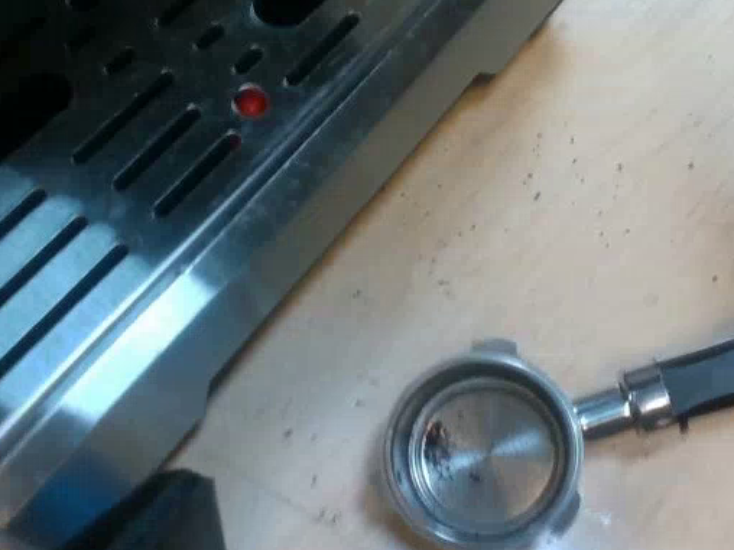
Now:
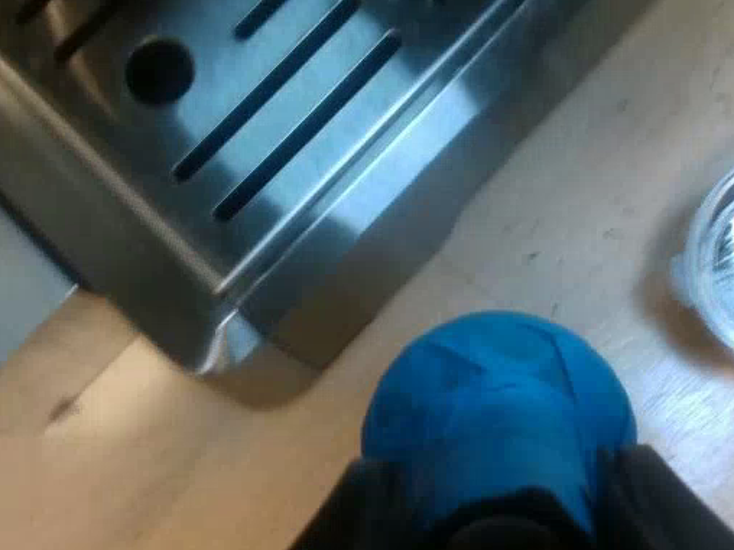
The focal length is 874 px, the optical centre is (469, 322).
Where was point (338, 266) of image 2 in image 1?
[75, 456]
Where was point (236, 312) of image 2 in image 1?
out of view
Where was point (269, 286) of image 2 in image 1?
[0, 481]
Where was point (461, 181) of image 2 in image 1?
[202, 368]
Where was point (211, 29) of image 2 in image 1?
out of view
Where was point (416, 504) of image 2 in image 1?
moved
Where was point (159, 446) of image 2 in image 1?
out of view
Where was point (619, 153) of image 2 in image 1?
[357, 336]
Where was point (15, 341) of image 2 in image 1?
out of view
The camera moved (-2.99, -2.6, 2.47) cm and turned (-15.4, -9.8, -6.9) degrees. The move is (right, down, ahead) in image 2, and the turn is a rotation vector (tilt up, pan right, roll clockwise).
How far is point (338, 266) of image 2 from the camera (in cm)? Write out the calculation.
Same point in image 1: (75, 456)
Lens distortion: small
Corrected for the turn = (75, 456) rotated by (15.4, 9.8, 6.9) degrees = (245, 182)
Disparity in x = 245 - 338 = -93 px
Pixels from centre = 245 - 469 = -224 px
Depth = (focal length × move right - pixels from centre × move ahead) / disparity = (874 × (-2.99) - (-224) × 2.47) / (-93) = (-2613.26 - (-553.28)) / (-93) = -2059.98 / (-93) = 22.2 cm
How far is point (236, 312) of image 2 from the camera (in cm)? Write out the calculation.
Same point in image 1: out of view, so can't triangulate
Depth by eye ≈ 21.9 cm
